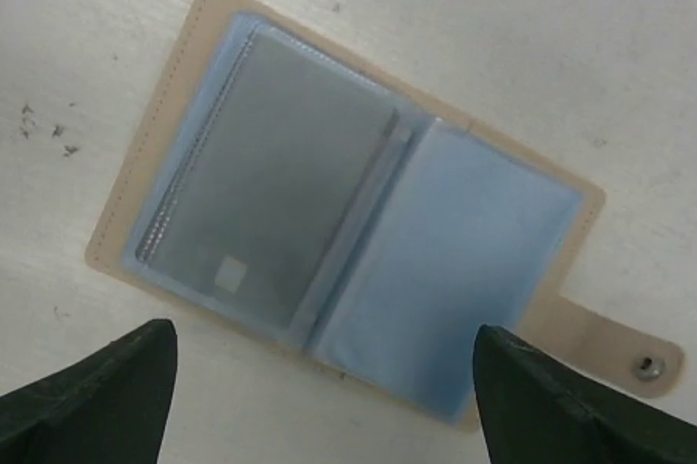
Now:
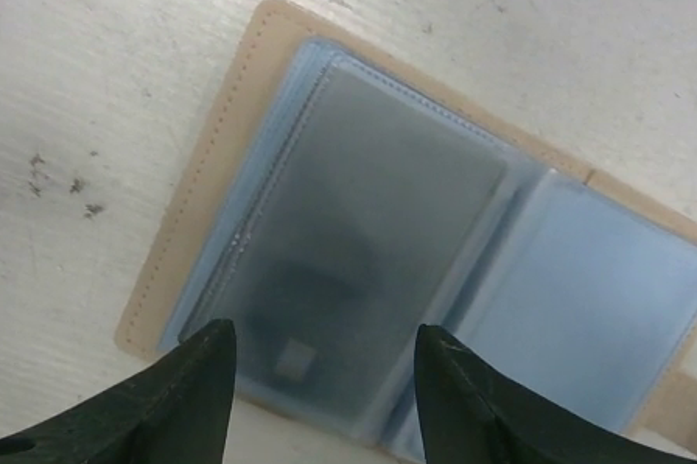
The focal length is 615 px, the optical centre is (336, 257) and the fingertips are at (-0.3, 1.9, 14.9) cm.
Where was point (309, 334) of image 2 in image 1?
[242, 253]
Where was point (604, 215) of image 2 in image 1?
[483, 157]
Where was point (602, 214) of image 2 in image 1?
[481, 155]
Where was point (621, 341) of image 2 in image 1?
[502, 265]
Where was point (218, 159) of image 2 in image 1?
[169, 108]
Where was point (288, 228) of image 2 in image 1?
[224, 165]
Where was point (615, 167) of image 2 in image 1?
[494, 120]
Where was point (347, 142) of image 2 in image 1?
[270, 94]
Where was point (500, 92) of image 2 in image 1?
[396, 58]
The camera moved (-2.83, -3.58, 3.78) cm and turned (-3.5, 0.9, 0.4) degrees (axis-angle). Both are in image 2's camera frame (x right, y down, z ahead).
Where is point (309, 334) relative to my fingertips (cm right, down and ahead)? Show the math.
Same point in image 1: (242, 253)
Lens distortion: small
With the camera's turn undone = (242, 253) rotated by (3.5, -0.9, -0.4) degrees = (232, 216)
Parallax in y = 216 - 334 = -118 px
Pixels from centre = 216 - 257 = -41 px
Depth = (focal length × move down - pixels from centre × move ahead) / parallax = (615 × (-3.58) - (-41) × 3.78) / (-118) = (-2201.7 - (-154.98)) / (-118) = -2046.72 / (-118) = 17.3 cm
Right of the camera = (x - centre x) × depth / focal length = (309 - 336) × 17.3 / 615 = -0.8 cm
Down from the camera = (y - centre y) × depth / focal length = (334 - 257) × 17.3 / 615 = 2.2 cm
Offset = (right, down, depth) - fingertips = (-0.8, 2.2, 17.3) - (-0.3, 1.9, 14.9) = (-0.5, 0.3, 2.4) cm
Between the fingers? no
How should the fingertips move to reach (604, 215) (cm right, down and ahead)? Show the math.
Same point in image 1: (483, 157)
Lens distortion: small
With the camera's turn undone = (483, 157) rotated by (3.5, -0.9, -0.4) degrees = (474, 117)
Parallax in x = 474 - 604 = -130 px
Pixels from centre = 474 - 336 = 138 px
Depth = (focal length × move right - pixels from centre × move ahead) / parallax = (615 × (-2.83) - 138 × 3.78) / (-130) = (-1740.45 - 521.64) / (-130) = -2262.09 / (-130) = 17.4 cm
Right of the camera = (x - centre x) × depth / focal length = (604 - 336) × 17.4 / 615 = 7.6 cm
Down from the camera = (y - centre y) × depth / focal length = (215 - 257) × 17.4 / 615 = -1.2 cm
Offset = (right, down, depth) - fingertips = (7.6, -1.2, 17.4) - (-0.3, 1.9, 14.9) = (7.9, -3.1, 2.5) cm
Between the fingers? no
